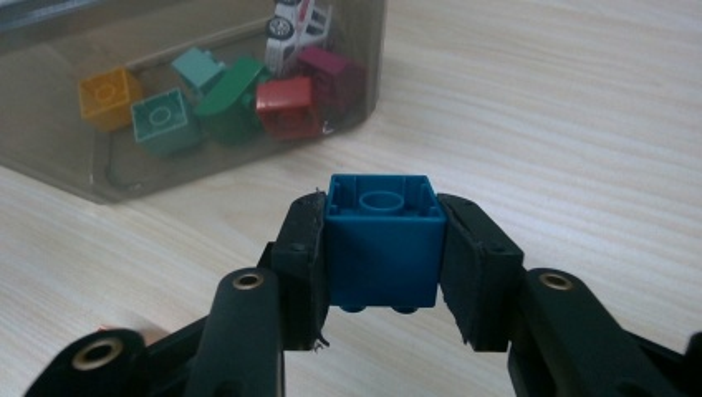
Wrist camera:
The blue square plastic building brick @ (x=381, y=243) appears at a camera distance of 8.6 cm.
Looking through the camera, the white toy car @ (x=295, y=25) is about 14.7 cm away.
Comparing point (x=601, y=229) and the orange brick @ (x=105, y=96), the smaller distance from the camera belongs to the orange brick @ (x=105, y=96).
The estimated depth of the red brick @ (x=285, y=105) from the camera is 18.9 cm.
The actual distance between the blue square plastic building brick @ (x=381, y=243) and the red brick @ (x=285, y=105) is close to 12.7 cm.
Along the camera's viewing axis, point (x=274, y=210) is 21.3 cm out.
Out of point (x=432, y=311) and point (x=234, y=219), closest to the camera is point (x=432, y=311).
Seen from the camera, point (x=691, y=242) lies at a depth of 18.3 cm.
